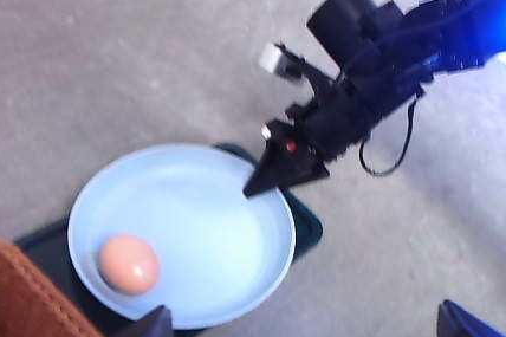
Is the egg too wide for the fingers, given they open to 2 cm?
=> Yep
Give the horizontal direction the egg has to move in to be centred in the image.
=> Right
